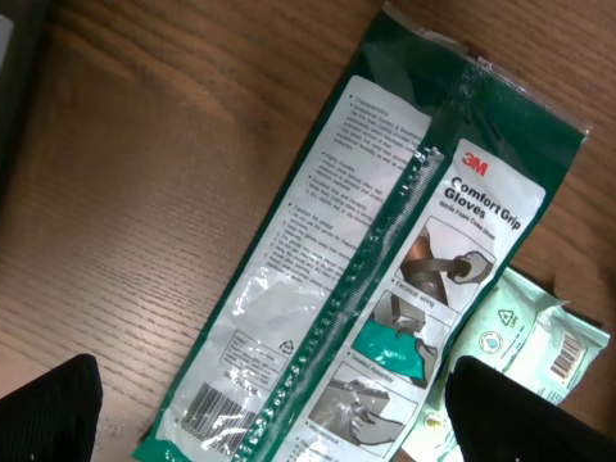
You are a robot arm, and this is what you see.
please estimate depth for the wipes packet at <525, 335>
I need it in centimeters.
25

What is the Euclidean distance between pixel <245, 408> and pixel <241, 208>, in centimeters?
12

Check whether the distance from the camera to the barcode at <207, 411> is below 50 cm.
Yes.

